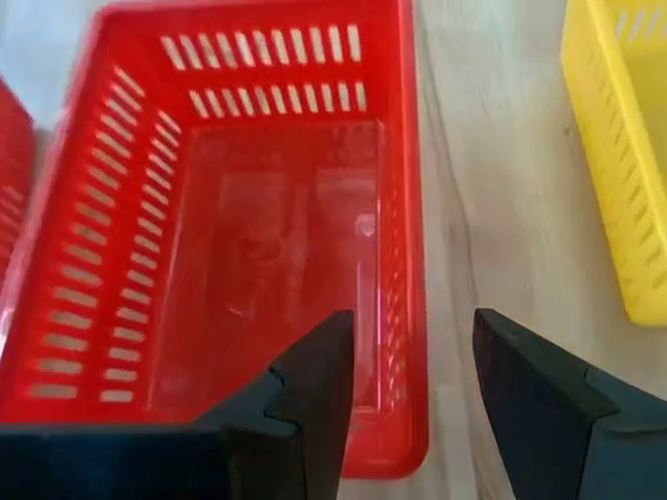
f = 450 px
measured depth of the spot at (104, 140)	164 mm
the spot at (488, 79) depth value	198 mm
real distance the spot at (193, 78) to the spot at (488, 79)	126 mm
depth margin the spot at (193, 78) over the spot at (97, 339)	32 mm
